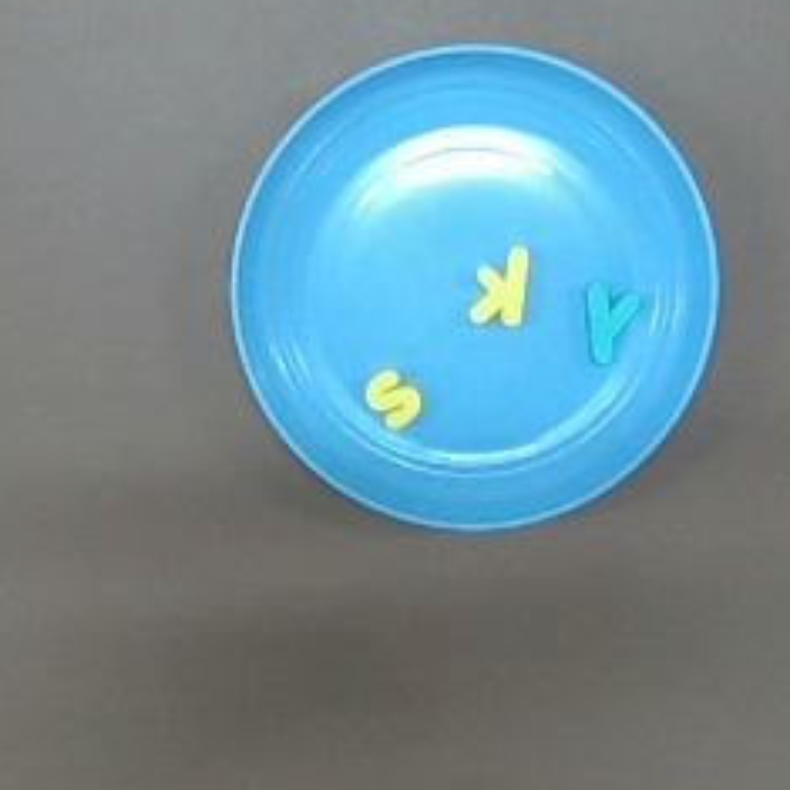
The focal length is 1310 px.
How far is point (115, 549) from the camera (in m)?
0.570
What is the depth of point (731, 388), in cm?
55.6
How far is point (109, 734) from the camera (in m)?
0.581
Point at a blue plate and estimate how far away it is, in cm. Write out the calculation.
Location: (472, 267)
Edges: (304, 458), (646, 116)
Apparent size = √((646 - 304)² + (458 - 116)²) = 484 px
Actual size ≈ 19.6 cm
Distance = focal length · actual size / apparent size = 1310 · 19.6 / 484 = 53.0 cm
